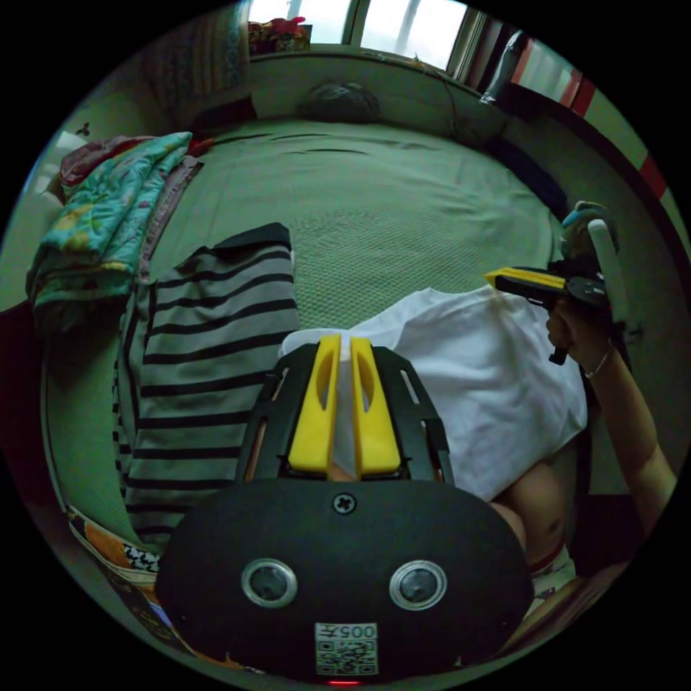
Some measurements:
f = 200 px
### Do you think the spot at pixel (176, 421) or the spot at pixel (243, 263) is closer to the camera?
spot at pixel (176, 421)

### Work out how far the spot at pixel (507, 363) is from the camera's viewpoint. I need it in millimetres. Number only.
294

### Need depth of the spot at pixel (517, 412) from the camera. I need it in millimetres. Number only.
275

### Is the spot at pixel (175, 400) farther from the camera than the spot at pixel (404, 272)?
No

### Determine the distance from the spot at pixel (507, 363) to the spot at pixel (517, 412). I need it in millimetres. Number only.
92

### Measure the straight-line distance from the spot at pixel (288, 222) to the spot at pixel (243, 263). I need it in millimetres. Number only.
147

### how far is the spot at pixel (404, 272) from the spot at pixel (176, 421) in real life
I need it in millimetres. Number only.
391

